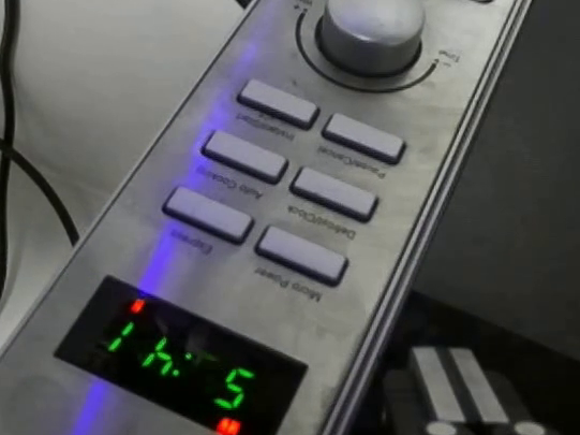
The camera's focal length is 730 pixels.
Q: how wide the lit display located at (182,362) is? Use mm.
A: 24
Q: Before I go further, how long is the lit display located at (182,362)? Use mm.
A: 55
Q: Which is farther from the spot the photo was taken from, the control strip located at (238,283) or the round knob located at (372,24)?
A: round knob
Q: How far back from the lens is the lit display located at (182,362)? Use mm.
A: 176
